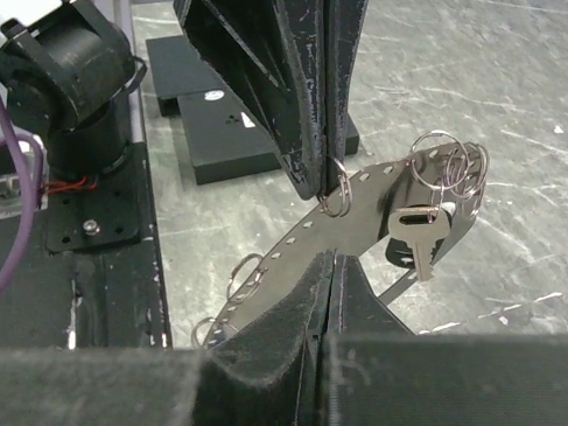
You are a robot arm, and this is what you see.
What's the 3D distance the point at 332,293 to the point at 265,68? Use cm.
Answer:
approx. 9.4 centimeters
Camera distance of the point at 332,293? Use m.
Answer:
approx. 0.109 meters
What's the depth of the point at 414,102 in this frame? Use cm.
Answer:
approx. 55.3 centimeters
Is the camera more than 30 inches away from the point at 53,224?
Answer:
no
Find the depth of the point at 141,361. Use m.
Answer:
approx. 0.035 meters
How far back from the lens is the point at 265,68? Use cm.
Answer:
approx. 17.3 centimeters
